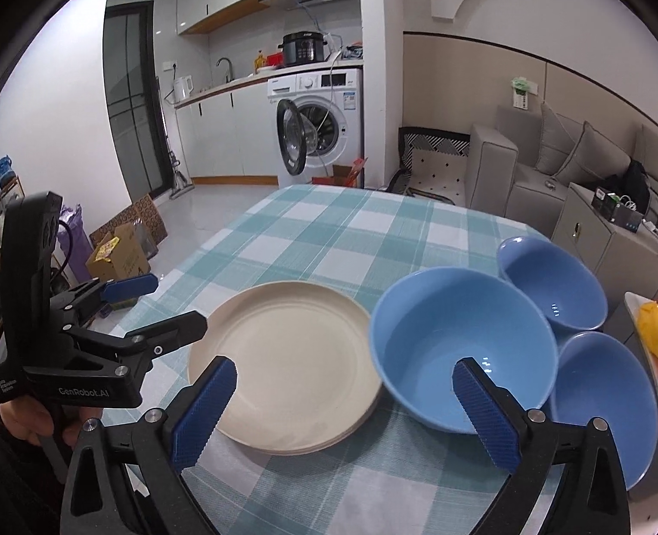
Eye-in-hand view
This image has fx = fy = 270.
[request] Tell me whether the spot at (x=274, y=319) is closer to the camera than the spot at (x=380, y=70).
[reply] yep
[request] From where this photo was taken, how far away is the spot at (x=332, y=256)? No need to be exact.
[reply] 0.43 metres
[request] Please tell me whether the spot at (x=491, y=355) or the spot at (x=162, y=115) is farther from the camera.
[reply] the spot at (x=162, y=115)
